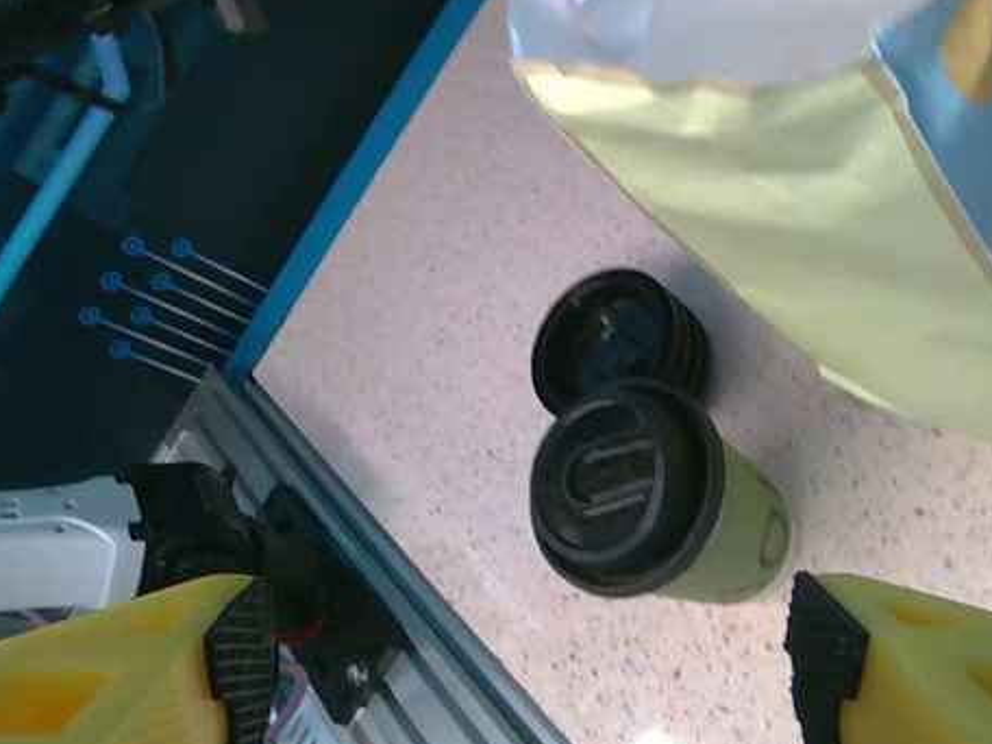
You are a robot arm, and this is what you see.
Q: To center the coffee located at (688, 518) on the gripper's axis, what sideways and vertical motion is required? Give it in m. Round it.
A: right: 0.06 m, down: 0.14 m
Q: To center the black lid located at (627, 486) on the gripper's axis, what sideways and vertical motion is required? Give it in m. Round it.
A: right: 0.04 m, down: 0.14 m
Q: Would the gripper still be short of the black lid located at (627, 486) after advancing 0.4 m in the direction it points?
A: no
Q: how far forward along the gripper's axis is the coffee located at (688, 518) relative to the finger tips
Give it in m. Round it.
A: 0.18 m
